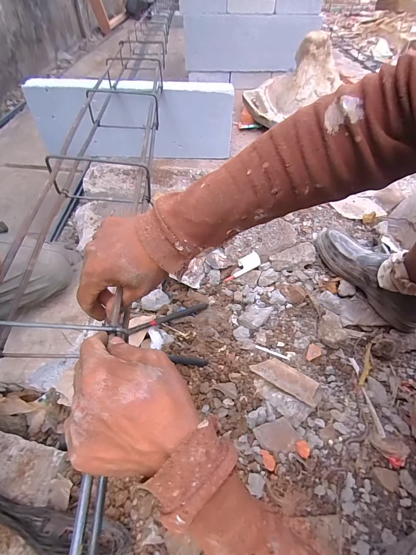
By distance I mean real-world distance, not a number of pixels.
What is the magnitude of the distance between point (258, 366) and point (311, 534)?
214mm

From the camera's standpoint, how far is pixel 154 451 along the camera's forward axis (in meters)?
0.185

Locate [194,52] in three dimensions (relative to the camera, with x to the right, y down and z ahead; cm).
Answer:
(-6.4, -110.0, 136.8)

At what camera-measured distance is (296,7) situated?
3.944 ft

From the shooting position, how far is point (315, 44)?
2.926 ft

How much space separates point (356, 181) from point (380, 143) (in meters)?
0.037

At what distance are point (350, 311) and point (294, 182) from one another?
0.420 metres

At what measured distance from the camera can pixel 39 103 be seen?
0.822 meters

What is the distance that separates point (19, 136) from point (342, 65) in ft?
5.604

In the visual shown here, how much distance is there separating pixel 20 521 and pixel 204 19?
172.8 cm

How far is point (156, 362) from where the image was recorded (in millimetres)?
216

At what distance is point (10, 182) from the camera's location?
1.102 meters

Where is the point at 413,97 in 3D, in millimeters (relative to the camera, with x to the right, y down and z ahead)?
(142, -125, 194)

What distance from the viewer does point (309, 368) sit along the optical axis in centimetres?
49.1

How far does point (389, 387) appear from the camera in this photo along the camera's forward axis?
1.603 ft

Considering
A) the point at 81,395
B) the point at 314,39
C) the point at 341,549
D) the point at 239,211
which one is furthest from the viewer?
the point at 314,39

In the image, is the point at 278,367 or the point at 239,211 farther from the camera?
the point at 278,367

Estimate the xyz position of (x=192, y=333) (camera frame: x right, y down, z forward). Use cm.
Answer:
(-3.0, 10.7, 53.4)

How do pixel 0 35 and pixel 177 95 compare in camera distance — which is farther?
pixel 0 35

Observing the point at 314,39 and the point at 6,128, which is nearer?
the point at 314,39

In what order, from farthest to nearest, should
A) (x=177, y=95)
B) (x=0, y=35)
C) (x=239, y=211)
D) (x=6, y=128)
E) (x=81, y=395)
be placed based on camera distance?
(x=0, y=35)
(x=6, y=128)
(x=177, y=95)
(x=239, y=211)
(x=81, y=395)

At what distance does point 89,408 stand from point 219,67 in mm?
1656

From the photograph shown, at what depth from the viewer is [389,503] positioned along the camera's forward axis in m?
0.365
